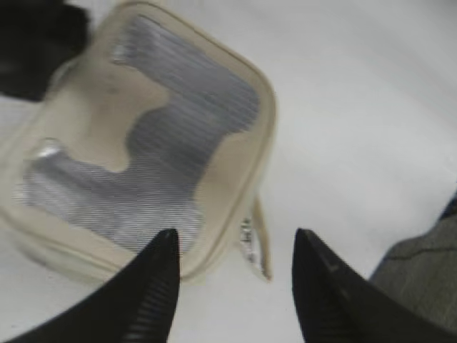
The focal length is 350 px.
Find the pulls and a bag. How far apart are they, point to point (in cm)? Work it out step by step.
Pulls: pixel (247, 236), depth ≈ 36.3 cm
Bag: pixel (143, 158), depth ≈ 22.7 cm
Offset in the image plane ≈ 10.9 cm
Depth offset = 36.3 - 22.7 = 13.6 cm
Distance = √(offset in the image plane² + depth offset²) = √(10.9² + 13.6²) = 17.4 cm
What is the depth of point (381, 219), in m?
0.390
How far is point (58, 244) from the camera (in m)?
0.203
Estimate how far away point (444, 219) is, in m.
0.399
